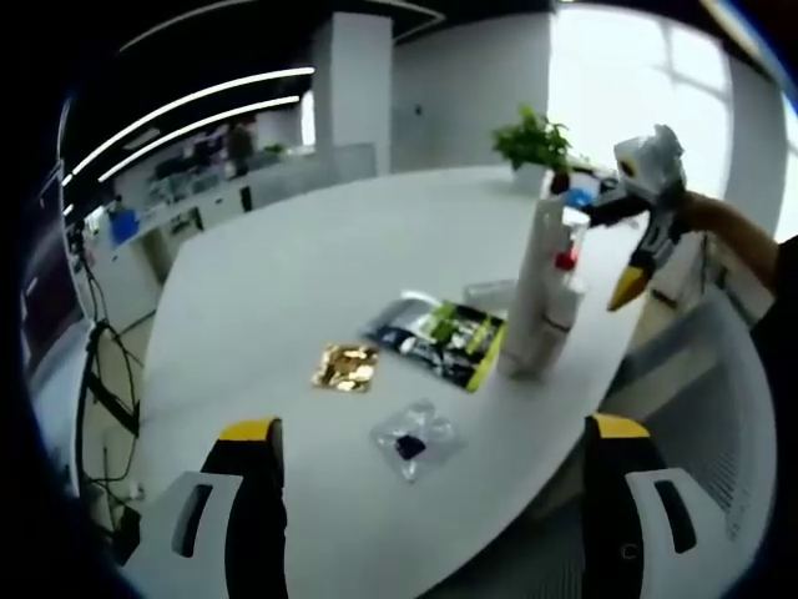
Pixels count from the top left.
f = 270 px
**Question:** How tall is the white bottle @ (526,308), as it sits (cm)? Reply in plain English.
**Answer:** The white bottle @ (526,308) rises 17.9 cm from the table.

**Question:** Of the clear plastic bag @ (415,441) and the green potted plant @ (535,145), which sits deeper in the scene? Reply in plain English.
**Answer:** Of the two, the clear plastic bag @ (415,441) and the green potted plant @ (535,145), the farther is the green potted plant.

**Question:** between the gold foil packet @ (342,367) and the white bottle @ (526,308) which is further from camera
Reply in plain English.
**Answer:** As for the gold foil packet @ (342,367) and the white bottle @ (526,308), the farther away is the gold foil packet.

